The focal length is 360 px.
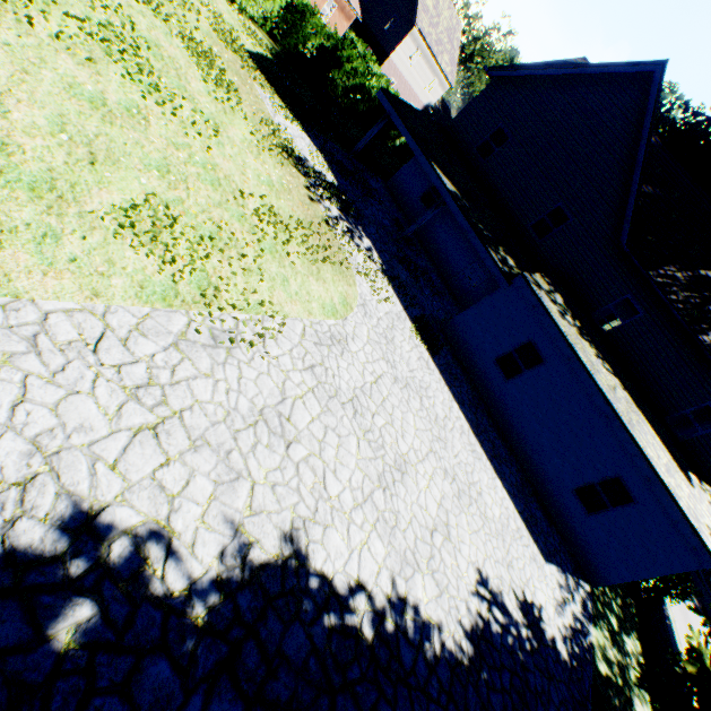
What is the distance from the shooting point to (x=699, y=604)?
26.1m

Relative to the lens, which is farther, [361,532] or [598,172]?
[598,172]

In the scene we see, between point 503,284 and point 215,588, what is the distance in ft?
41.2

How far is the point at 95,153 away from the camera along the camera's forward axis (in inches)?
220

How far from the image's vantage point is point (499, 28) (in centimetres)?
5096

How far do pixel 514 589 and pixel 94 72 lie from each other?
44.0 feet

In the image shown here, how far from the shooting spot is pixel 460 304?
18.9 m

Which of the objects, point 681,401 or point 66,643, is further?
point 681,401

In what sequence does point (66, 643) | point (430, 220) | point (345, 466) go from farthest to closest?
1. point (430, 220)
2. point (345, 466)
3. point (66, 643)

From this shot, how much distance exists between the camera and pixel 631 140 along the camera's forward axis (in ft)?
48.8

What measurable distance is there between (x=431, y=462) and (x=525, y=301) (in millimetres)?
7521

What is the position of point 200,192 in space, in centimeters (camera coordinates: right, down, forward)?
(-303, -319, 709)

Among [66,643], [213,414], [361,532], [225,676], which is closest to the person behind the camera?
[66,643]

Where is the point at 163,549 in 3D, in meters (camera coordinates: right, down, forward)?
(-1.90, 1.92, 3.57)

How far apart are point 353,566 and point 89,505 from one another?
3451 millimetres

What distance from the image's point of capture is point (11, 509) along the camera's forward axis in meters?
2.94

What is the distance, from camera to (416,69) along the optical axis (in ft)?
130

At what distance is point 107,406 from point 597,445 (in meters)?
13.3

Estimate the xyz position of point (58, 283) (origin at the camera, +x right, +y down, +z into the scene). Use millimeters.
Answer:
(-3412, -832, 4148)

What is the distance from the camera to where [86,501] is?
131 inches

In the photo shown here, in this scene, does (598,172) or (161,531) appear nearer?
(161,531)

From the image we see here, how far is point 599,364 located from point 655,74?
462 inches

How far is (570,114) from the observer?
1600 cm
